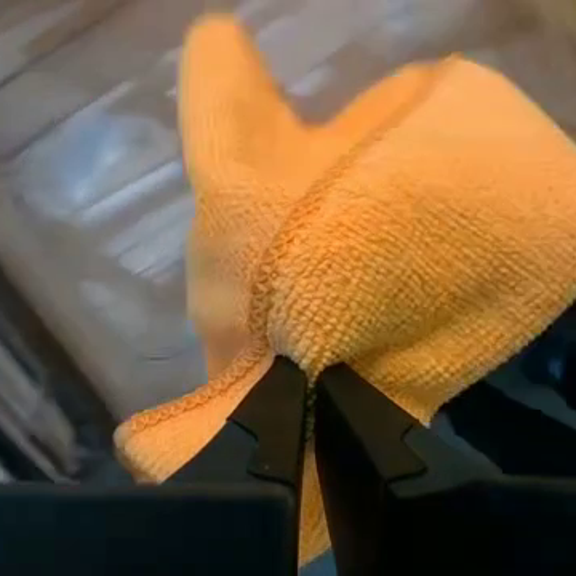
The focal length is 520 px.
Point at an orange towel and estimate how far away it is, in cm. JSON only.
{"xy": [420, 240], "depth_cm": 10.7}
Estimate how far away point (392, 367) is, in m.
0.110
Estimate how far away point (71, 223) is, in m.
0.300
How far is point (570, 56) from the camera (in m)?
0.268
